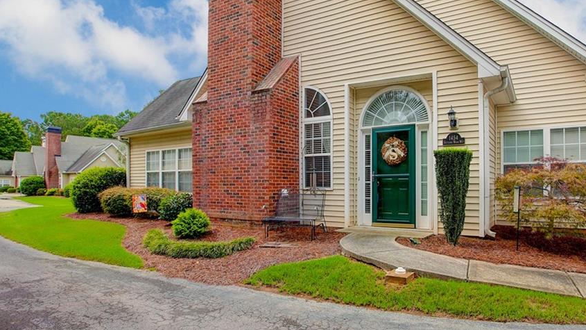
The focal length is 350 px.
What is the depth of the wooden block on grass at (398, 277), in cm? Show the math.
Opposite edges: (384, 277), (414, 278)
Actual size ≈ 39.4 cm
Size in the image = √((414 − 384)² + (278 − 277)²) = 30 px
Depth = focal length × actual size ÷ size in the image = 350 × 39.4 ÷ 30 = 459.7 cm
